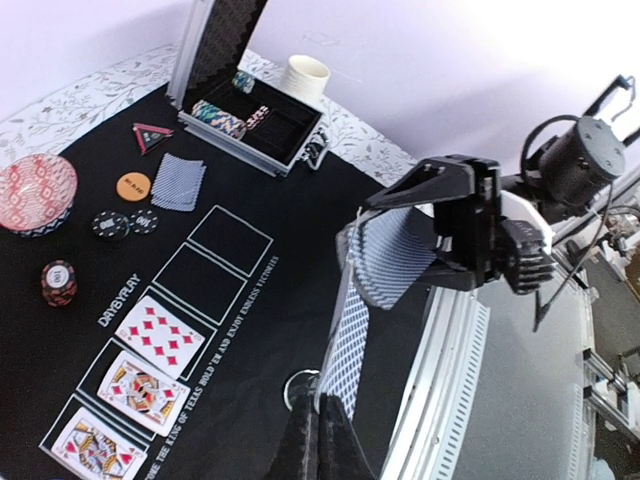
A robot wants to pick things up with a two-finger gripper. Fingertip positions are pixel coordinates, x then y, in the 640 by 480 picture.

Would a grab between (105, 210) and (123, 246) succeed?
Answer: Yes

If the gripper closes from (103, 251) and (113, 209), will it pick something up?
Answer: Yes

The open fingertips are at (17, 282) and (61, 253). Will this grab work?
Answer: No

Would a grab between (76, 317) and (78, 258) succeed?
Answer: No

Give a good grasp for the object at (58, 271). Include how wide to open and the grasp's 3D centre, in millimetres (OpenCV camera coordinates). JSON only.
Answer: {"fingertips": [[38, 303], [84, 273]], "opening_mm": 67, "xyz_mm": [-286, 59, 305]}

